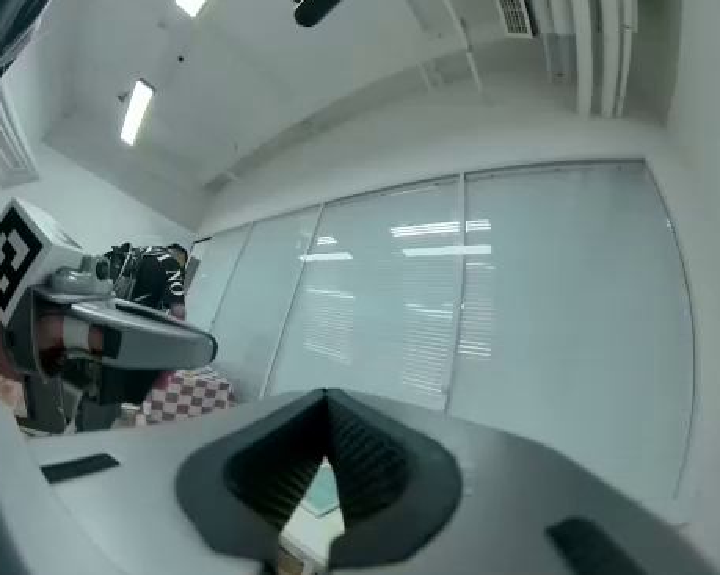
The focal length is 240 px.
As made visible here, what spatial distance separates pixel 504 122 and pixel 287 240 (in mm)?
1811

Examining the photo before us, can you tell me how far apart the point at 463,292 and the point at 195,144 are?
11.744 feet

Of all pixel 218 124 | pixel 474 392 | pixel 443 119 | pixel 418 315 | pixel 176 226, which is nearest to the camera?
pixel 474 392

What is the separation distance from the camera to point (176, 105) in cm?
178.7

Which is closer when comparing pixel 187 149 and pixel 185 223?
pixel 187 149

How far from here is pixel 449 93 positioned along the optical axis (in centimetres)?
155.3

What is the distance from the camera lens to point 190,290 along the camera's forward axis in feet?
8.34

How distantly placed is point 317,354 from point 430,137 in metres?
1.66

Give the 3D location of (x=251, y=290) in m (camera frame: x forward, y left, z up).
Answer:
(1.858, 0.905, -0.036)

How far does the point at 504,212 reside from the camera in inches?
43.70

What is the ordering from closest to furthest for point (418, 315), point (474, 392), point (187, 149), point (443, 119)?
point (474, 392) → point (418, 315) → point (443, 119) → point (187, 149)

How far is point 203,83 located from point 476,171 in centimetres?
268.4

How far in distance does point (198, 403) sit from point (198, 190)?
11.371 ft

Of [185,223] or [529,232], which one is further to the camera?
[185,223]

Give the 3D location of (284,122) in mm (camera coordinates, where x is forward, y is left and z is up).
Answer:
(2075, 760, 1743)

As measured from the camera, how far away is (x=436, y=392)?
98.4 cm

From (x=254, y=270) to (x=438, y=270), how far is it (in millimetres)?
1530

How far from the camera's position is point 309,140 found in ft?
7.76

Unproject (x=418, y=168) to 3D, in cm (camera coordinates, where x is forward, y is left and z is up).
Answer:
(145.1, -40.0, 77.9)

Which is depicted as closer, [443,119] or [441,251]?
[441,251]

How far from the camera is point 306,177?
2.06 metres

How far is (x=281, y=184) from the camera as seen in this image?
226.8 centimetres

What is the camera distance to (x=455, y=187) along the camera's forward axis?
4.246ft
